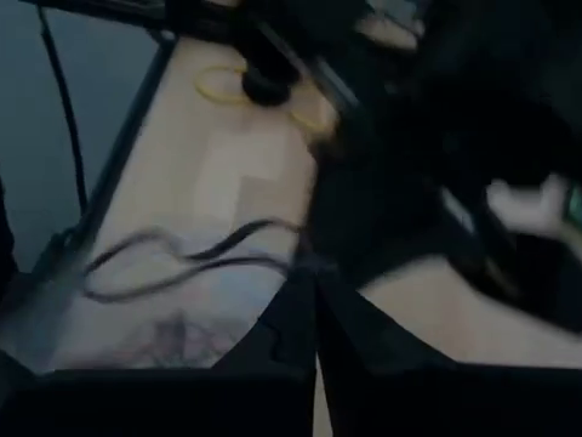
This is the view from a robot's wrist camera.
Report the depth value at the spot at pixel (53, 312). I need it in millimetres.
Depth: 285 mm.

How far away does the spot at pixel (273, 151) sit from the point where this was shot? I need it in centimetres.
The depth is 46.0 cm.

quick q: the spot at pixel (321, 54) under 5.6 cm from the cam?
no

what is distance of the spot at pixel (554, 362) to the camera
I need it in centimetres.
39.1 cm from the camera.

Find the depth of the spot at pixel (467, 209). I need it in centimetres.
Roughly 14.4 cm.

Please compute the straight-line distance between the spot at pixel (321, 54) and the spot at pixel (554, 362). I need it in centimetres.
About 41.1 cm.

